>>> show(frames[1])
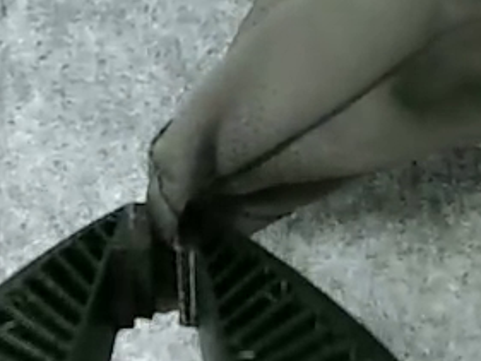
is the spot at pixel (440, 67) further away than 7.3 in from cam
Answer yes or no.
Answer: No.
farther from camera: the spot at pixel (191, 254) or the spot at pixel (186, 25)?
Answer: spot at pixel (186, 25)
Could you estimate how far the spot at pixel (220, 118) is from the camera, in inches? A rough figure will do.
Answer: 5
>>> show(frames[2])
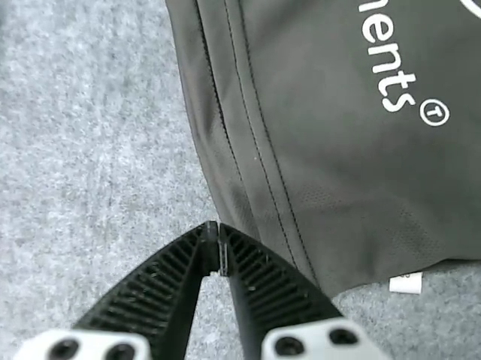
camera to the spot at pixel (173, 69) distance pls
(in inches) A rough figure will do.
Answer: 6
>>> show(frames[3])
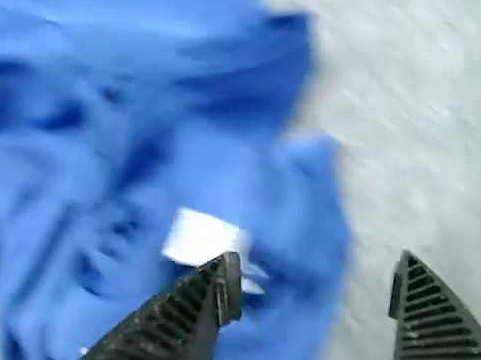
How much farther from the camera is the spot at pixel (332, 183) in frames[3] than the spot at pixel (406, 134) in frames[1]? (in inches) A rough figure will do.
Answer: 3
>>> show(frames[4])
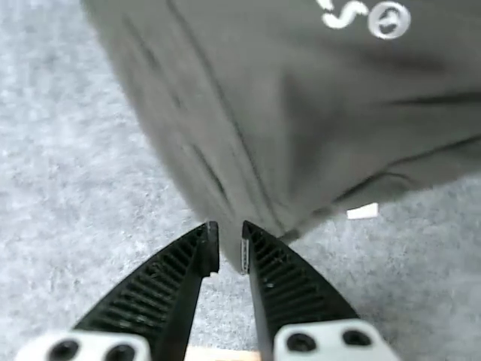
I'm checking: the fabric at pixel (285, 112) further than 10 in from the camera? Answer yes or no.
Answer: No.
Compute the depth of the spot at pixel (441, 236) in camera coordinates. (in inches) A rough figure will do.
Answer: 6
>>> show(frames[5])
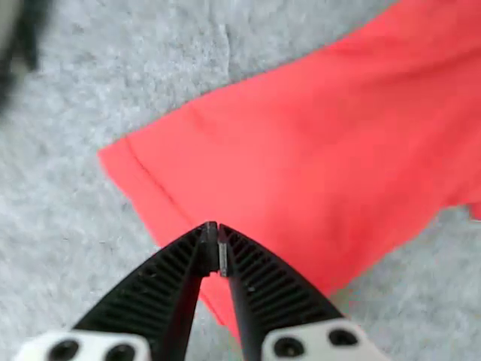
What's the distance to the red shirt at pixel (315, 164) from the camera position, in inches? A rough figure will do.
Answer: 7
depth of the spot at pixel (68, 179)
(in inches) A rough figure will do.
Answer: 8
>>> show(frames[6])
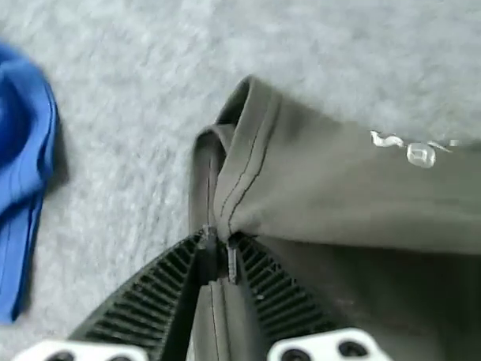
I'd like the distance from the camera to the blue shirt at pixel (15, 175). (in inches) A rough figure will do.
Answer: 8
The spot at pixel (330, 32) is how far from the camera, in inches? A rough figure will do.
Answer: 8
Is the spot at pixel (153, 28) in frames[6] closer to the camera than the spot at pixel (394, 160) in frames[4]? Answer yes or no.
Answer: No.
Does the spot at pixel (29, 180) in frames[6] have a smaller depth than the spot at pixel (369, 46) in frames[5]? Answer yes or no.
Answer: No.
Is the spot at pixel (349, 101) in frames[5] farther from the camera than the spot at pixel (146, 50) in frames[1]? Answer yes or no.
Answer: Yes.
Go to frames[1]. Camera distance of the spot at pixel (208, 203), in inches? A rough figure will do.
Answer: 5
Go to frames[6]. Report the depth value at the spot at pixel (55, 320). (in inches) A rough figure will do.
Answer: 8
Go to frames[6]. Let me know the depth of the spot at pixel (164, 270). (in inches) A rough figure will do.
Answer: 4
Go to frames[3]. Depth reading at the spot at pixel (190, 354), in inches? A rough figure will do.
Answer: 4
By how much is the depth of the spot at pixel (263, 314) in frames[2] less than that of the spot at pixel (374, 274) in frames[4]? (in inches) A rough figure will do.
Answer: 3
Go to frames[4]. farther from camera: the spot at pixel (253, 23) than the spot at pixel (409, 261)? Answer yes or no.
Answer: No.
